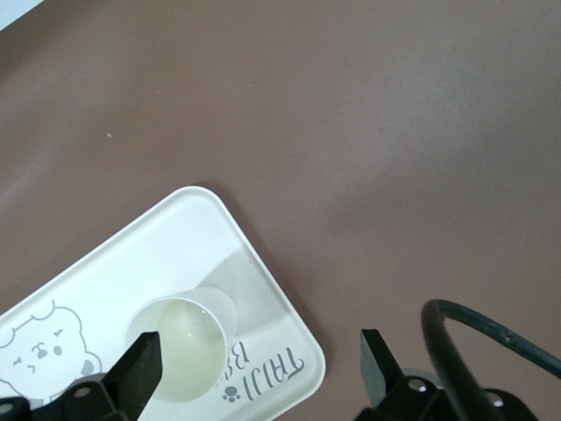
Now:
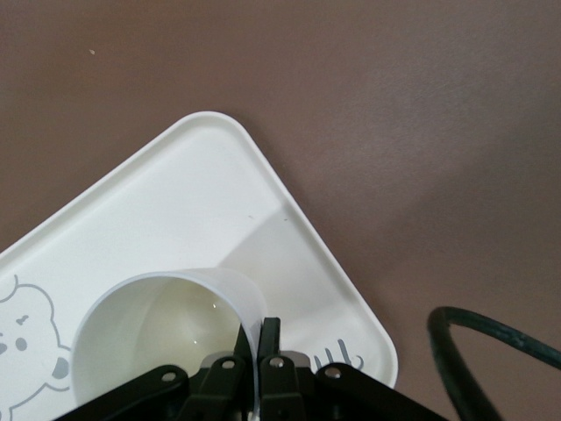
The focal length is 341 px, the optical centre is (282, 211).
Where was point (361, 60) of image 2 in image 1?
[304, 149]
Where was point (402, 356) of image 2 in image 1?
[330, 361]
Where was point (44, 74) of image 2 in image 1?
[73, 151]
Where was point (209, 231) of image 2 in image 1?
[195, 269]
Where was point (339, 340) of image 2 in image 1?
[287, 348]
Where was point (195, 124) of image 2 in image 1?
[185, 194]
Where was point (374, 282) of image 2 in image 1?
[311, 307]
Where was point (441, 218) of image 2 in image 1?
[358, 263]
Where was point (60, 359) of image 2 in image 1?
[86, 361]
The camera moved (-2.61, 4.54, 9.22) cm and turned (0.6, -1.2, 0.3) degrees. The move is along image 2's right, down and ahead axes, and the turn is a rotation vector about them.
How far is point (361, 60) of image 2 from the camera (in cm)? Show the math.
Same point in image 1: (304, 149)
Lens distortion: small
With the camera's turn undone = (304, 149) rotated by (-0.6, 1.2, -0.3) degrees = (311, 152)
Disparity in y = 152 - 60 = 92 px
Pixels from centre = 152 - 211 = -59 px
Depth = (focal length · move down - pixels from centre · move ahead) / disparity = (341 · 4.54 - (-59) · 9.22) / 92 = (1548.14 - (-543.98)) / 92 = 2092.12 / 92 = 22.7 cm
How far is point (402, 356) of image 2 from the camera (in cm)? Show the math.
Same point in image 1: (330, 361)
Lens distortion: small
With the camera's turn undone = (330, 361) rotated by (-0.6, 1.2, -0.3) degrees = (338, 365)
Disparity in x = 338 - 402 = -64 px
Pixels from centre = 338 - 282 = 56 px
Depth = (focal length · move right - pixels from centre · move ahead) / disparity = (341 · (-2.61) - 56 · 9.22) / (-64) = (-890.01 - 516.32) / (-64) = -1406.33 / (-64) = 22.0 cm
